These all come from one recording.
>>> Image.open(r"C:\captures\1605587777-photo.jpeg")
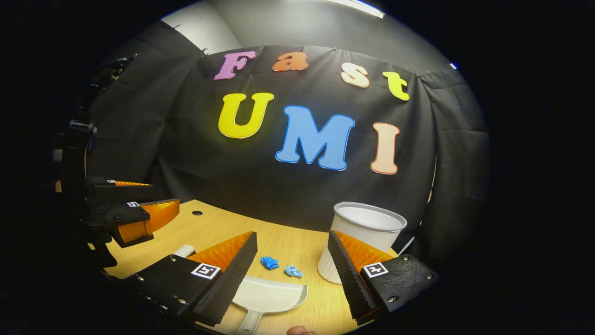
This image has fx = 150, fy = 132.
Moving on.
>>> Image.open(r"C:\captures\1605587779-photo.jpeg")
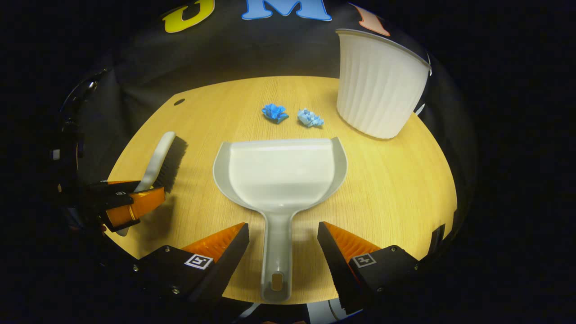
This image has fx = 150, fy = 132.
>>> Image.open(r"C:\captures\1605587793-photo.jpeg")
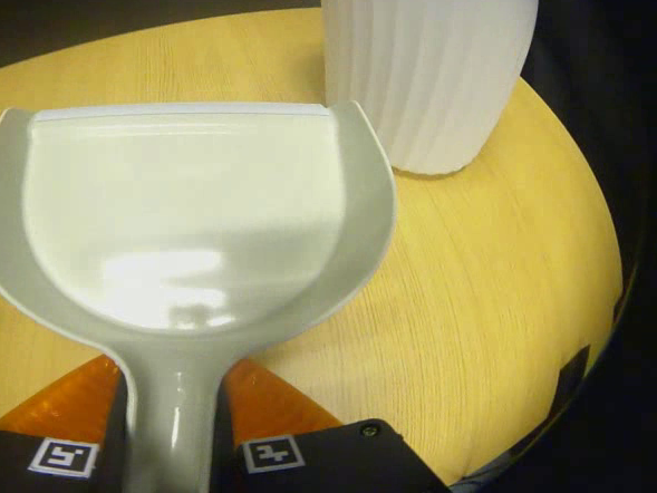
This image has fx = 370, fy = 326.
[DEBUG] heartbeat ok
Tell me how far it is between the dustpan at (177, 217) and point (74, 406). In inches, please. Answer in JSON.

{"answer_in": 4.1}

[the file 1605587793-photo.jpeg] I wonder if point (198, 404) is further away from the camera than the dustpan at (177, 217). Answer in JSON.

{"answer": false}

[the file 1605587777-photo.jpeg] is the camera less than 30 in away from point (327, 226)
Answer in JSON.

{"answer": true}

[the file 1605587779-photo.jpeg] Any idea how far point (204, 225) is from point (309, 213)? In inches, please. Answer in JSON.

{"answer_in": 6.3}

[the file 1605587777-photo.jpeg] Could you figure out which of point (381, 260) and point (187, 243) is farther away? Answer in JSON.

{"answer": "point (187, 243)"}

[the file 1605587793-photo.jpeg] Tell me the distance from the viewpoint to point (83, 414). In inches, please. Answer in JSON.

{"answer_in": 3.0}

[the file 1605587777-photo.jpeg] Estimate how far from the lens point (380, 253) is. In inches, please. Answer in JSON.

{"answer_in": 3.6}

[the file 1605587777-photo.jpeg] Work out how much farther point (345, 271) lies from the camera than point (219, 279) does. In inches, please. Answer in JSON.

{"answer_in": 1.0}

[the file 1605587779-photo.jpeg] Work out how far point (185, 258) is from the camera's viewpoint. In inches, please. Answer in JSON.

{"answer_in": 2.5}

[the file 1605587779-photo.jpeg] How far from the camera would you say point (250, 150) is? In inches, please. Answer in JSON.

{"answer_in": 9.9}

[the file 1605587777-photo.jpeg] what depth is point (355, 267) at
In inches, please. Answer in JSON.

{"answer_in": 3.2}

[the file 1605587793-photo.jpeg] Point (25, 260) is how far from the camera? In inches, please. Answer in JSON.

{"answer_in": 4.5}

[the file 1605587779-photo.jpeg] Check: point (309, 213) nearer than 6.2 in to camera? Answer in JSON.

{"answer": false}

